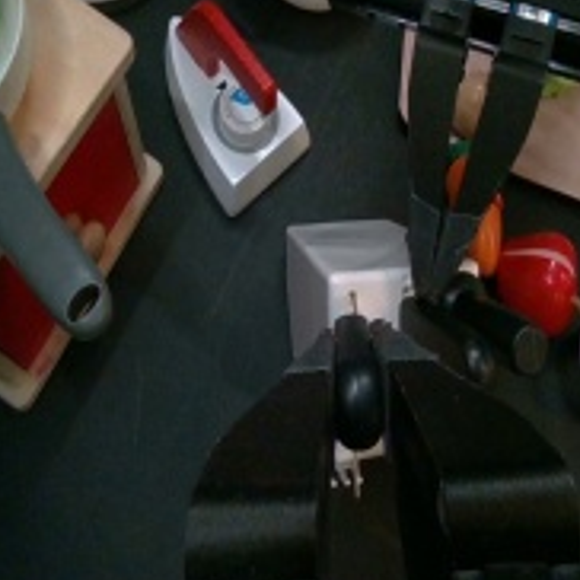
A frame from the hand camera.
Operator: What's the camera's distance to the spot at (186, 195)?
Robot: 338 mm.
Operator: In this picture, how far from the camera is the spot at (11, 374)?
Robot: 282 mm.
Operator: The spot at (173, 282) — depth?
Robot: 322 mm.
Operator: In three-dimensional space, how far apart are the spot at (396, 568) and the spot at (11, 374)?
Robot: 228 mm.
